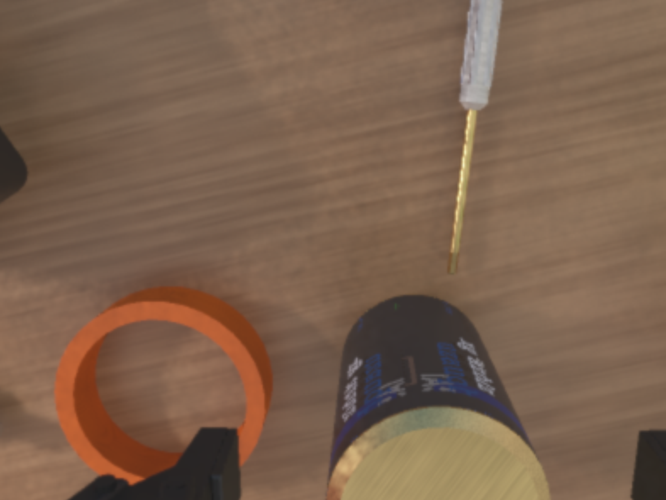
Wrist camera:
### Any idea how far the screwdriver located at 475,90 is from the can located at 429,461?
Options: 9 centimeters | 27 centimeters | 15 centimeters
15 centimeters

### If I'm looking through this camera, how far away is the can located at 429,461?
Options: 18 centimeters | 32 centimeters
18 centimeters

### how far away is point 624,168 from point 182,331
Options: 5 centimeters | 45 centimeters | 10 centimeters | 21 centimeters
21 centimeters

